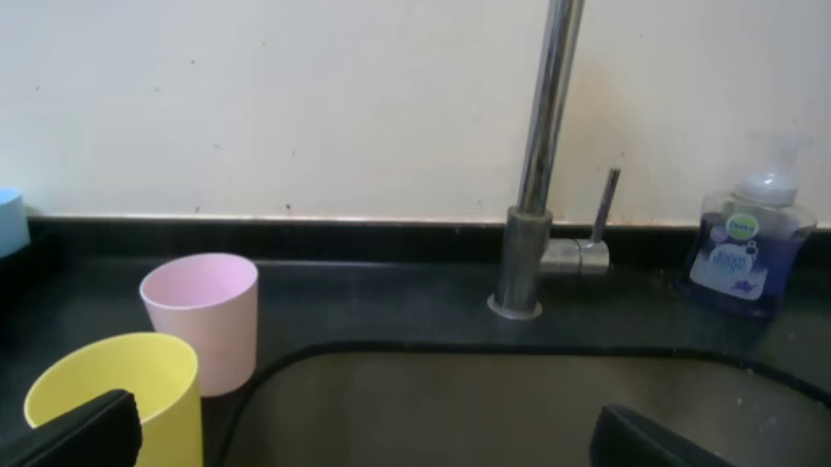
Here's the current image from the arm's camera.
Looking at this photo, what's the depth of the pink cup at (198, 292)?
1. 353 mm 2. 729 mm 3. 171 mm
1.

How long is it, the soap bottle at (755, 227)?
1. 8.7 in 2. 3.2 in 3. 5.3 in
3.

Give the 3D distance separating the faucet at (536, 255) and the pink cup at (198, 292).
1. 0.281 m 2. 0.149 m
1.

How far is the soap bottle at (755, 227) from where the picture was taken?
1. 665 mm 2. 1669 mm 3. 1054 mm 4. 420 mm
4.

